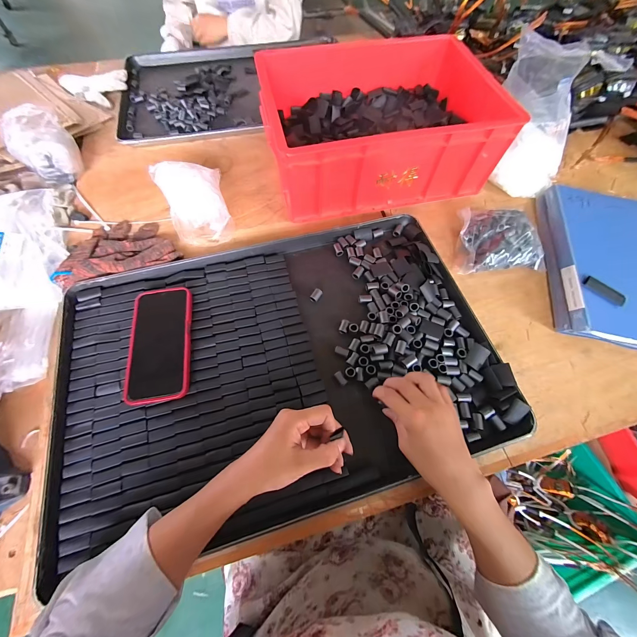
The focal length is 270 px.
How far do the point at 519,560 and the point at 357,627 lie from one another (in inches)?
6.78

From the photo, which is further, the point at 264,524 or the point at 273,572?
the point at 273,572

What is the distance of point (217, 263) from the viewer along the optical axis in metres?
0.462

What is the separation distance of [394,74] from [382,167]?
1.022 feet

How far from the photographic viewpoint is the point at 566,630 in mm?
257

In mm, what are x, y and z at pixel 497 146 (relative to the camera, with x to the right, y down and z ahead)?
(305, -294, 468)

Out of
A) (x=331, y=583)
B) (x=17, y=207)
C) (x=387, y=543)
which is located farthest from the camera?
(x=17, y=207)

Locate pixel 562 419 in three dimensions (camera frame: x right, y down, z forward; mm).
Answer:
(337, 140, 380)

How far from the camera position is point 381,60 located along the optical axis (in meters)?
0.576

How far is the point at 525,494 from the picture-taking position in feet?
2.855

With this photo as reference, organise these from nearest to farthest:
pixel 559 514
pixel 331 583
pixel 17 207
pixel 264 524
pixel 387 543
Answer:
pixel 264 524
pixel 331 583
pixel 387 543
pixel 17 207
pixel 559 514

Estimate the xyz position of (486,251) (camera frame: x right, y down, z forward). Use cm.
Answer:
(28.2, -11.2, 46.0)

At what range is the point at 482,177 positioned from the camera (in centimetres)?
52.0

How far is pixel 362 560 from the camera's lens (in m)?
0.377

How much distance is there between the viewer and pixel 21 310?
0.449 m

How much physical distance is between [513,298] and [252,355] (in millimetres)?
429

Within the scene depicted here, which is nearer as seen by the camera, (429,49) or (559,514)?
(429,49)

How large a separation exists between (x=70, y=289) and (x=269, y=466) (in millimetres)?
413

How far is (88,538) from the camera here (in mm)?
304

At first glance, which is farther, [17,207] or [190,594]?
[190,594]

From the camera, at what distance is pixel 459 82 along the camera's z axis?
1.758ft

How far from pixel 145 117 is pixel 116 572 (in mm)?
830

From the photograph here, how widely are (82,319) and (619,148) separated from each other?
1.132m
